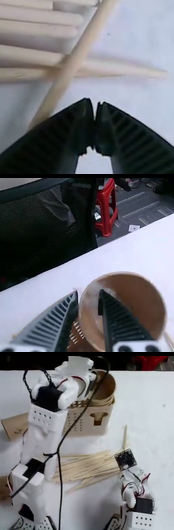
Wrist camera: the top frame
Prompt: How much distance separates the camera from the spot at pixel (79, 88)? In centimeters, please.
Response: Its depth is about 15.5 cm.

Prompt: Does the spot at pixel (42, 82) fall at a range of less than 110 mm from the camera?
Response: No.

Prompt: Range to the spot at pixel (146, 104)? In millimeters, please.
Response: I'd say 160 mm.

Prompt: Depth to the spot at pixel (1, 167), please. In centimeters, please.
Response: Depth: 10.2 cm.

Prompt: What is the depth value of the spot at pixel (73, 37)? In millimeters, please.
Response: 148 mm, roughly.

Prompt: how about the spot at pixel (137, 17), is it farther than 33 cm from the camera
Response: No.

